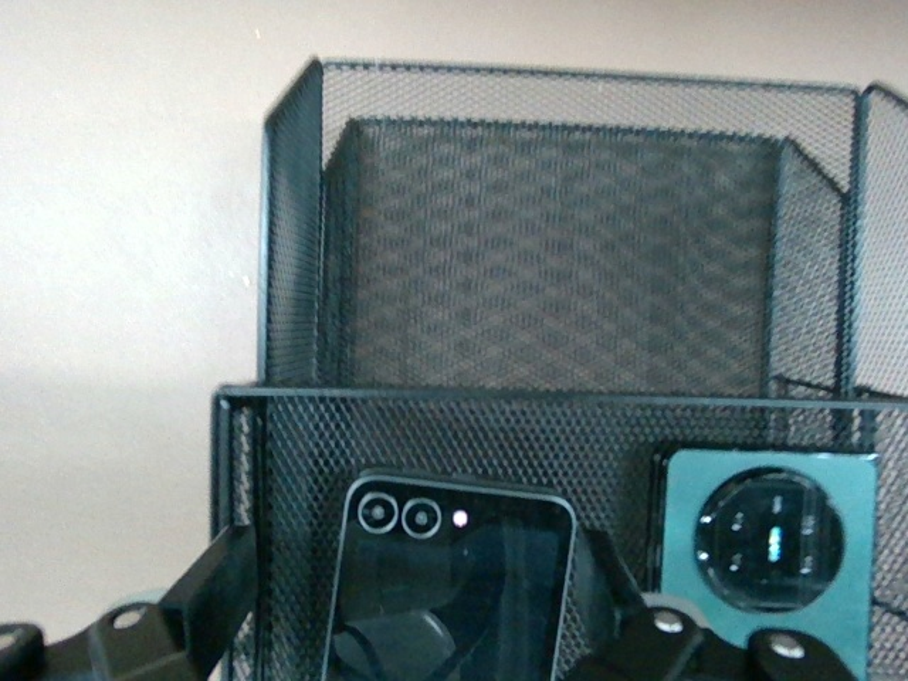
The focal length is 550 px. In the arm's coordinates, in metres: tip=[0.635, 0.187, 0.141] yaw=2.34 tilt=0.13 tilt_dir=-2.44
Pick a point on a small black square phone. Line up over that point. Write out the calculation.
Small black square phone: pixel (447, 585)
Where the gripper would land: (422, 536)
Error right in the picture ≈ 0.008 m
Error up in the picture ≈ -0.016 m
Picture right, in the arm's axes = (cos(yaw), sin(yaw)) = (cos(2.34), sin(2.34)) = (-0.696, 0.718)
Picture up, in the arm's axes = (-sin(yaw), cos(yaw)) = (-0.718, -0.696)
Move = error right × picture right + error up × picture up = 0.008 × (-0.696, 0.718) + (-0.016) × (-0.718, -0.696) = (0.006, 0.017) m
Goal = tip + move = (0.635, 0.187) + (0.006, 0.017) = (0.641, 0.204) m
Distance to move = √(0.006² + 0.017²) = 0.018 m
Lined up already (within 0.02 m)? 0.018 < 0.02, so yes
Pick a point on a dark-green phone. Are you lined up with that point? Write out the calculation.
Dark-green phone: pixel (766, 558)
Where the gripper would land: (422, 536)
Error right in the picture ≈ 0.108 m
Error up in the picture ≈ -0.010 m
Picture right, in the arm's axes = (cos(yaw), sin(yaw)) = (cos(2.34), sin(2.34)) = (-0.696, 0.718)
Picture up, in the arm's axes = (-sin(yaw), cos(yaw)) = (-0.718, -0.696)
Move = error right × picture right + error up × picture up = 0.108 × (-0.696, 0.718) + (-0.010) × (-0.718, -0.696) = (-0.068, 0.085) m
Goal = tip + move = (0.635, 0.187) + (-0.068, 0.085) = (0.567, 0.272) m
Distance to move = √((-0.068)² + 0.085²) = 0.109 m
Lined up (within 0.02 m)? 0.109 ≥ 0.02, so no
